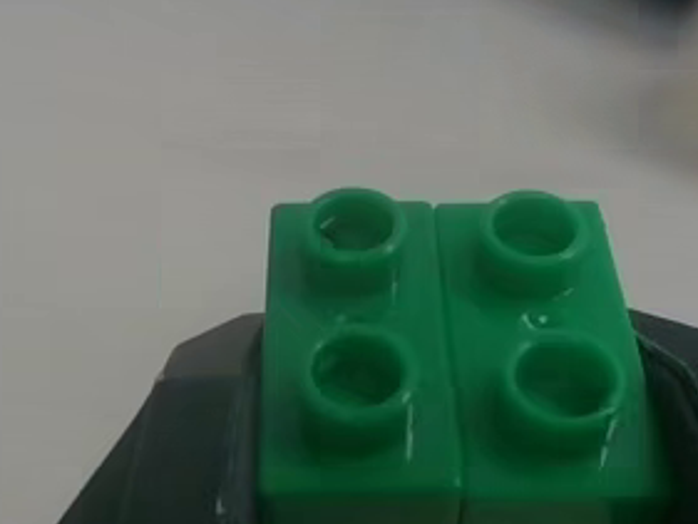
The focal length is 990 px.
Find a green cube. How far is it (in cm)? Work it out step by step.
Position in the image: (361, 455)
Edges: (264, 371), (448, 371)
Size in pixels = 448 - 264 = 184 px
Real size ≈ 1.5 cm
Distance from the camera = focal length · real size / size in pixels = 990 · 1.5 / 184 = 8.1 cm
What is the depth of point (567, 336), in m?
0.076
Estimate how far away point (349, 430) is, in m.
0.072
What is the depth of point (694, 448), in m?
0.069
